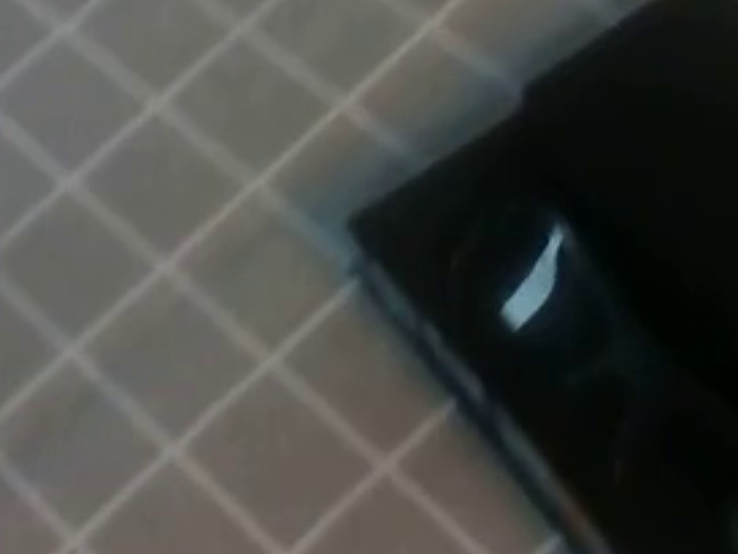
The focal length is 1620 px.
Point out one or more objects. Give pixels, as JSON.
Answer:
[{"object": "glasses", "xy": [604, 363]}]

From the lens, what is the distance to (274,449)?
462 mm

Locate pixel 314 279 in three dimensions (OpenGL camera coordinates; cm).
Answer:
(-1.6, -0.1, -48.5)

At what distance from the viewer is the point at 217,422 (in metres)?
0.47

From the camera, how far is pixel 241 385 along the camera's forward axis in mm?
473

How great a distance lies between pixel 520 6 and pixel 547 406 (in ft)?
0.51

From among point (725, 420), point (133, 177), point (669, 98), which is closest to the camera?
point (725, 420)

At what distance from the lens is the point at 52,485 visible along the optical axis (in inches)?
18.42

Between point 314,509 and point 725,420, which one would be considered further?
point 314,509

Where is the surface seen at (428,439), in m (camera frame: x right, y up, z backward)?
(0.017, -0.046, -0.456)

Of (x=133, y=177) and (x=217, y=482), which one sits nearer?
(x=217, y=482)

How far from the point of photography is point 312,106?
514mm

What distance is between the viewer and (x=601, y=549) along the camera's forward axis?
0.41 m

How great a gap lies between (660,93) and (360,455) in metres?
0.13

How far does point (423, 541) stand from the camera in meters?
0.44

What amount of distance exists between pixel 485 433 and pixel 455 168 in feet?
0.24

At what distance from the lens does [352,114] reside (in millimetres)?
510

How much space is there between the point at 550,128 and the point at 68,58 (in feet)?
0.58
